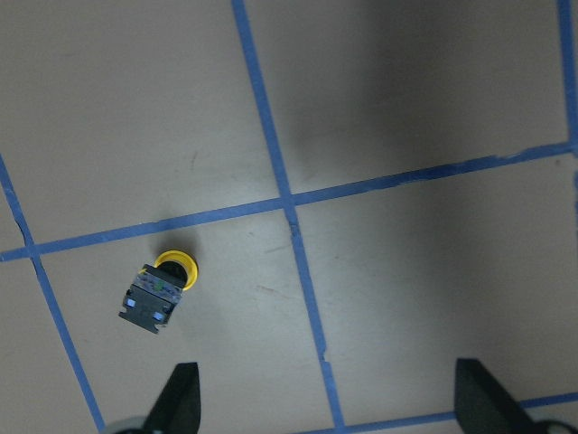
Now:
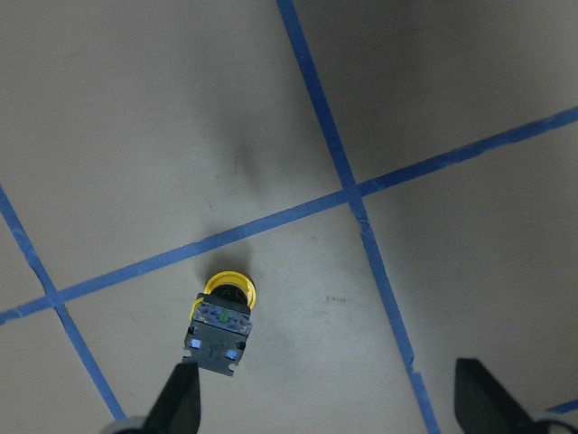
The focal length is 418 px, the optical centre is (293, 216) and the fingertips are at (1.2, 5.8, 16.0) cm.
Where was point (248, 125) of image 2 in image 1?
[207, 132]
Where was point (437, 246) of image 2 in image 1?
[355, 257]
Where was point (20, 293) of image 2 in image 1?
[5, 242]
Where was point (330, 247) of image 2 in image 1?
[265, 244]
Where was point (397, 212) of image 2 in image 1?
[324, 223]
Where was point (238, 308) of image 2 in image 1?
[174, 281]
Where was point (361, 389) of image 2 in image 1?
[278, 368]
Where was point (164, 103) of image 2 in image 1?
[139, 104]
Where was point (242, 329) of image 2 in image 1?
[171, 298]
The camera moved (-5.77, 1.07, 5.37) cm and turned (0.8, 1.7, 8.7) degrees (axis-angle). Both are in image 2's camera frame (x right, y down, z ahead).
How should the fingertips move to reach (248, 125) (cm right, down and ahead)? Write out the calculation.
Match in image 1: (207, 132)
Lens distortion: small
Corrected for the turn = (207, 132) rotated by (-0.8, -1.7, -8.7) degrees = (183, 152)
Shift in x = 183 - 248 = -65 px
Pixels from centre = 183 - 293 = -110 px
Depth = (focal length × move right - pixels from centre × move ahead) / shift = (418 × (-5.77) - (-110) × 5.37) / (-65) = (-2411.86 - (-590.7)) / (-65) = -1821.16 / (-65) = 28.0 cm
Right of the camera = (x - centre x) × depth / focal length = (248 - 293) × 28.0 / 418 = -3.0 cm
Down from the camera = (y - centre y) × depth / focal length = (125 - 216) × 28.0 / 418 = -6.1 cm
Offset = (right, down, depth) - fingertips = (-3.0, -6.1, 28.0) - (1.2, 5.8, 16.0) = (-4.2, -11.9, 12.0) cm
Is that point where the fingertips would close? no
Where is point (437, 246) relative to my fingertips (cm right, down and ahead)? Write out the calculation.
Match in image 1: (355, 257)
Lens distortion: small
Corrected for the turn = (355, 257) rotated by (-0.8, -1.7, -8.7) degrees = (348, 254)
Shift in x = 348 - 437 = -89 px
Pixels from centre = 348 - 293 = 55 px
Depth = (focal length × move right - pixels from centre × move ahead) / shift = (418 × (-5.77) - 55 × 5.37) / (-89) = (-2411.86 - 295.35) / (-89) = -2707.21 / (-89) = 30.4 cm
Right of the camera = (x - centre x) × depth / focal length = (437 - 293) × 30.4 / 418 = 10.5 cm
Down from the camera = (y - centre y) × depth / focal length = (246 - 216) × 30.4 / 418 = 2.2 cm
Offset = (right, down, depth) - fingertips = (10.5, 2.2, 30.4) - (1.2, 5.8, 16.0) = (9.3, -3.6, 14.4) cm
Is that point where the fingertips would close? no
